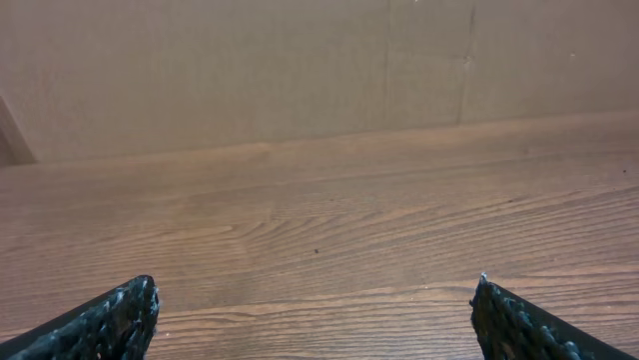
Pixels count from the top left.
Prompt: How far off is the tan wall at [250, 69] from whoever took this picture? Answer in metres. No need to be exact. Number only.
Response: 0.56

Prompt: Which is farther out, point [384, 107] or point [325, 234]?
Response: point [384, 107]

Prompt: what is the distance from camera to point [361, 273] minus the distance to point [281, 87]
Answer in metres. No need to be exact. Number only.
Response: -0.26

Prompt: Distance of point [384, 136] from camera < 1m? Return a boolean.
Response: True

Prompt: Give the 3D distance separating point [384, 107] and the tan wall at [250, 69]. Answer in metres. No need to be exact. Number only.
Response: 0.25

